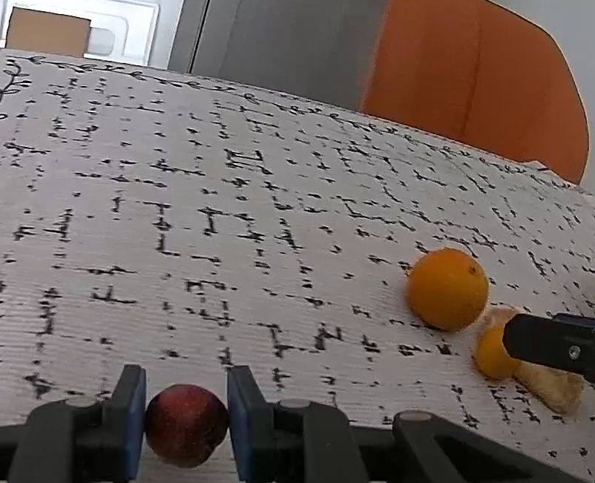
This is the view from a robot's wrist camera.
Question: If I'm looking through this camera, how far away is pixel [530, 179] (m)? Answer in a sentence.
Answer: Pixel [530, 179] is at a depth of 0.544 meters.

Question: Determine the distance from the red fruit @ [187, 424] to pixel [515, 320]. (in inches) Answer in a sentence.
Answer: The estimated distance from pixel [515, 320] to the red fruit @ [187, 424] is 5.8 inches.

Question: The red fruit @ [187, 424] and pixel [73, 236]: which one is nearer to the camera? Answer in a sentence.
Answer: For the red fruit @ [187, 424] versus pixel [73, 236], closer to the camera is the red fruit @ [187, 424].

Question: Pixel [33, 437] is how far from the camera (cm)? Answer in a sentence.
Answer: The estimated depth of pixel [33, 437] from the camera is 7.8 centimeters.

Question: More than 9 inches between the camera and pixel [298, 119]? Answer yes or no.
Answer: yes

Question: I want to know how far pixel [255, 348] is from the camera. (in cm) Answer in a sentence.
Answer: Relative to the camera, pixel [255, 348] sits at a depth of 21.2 centimeters.

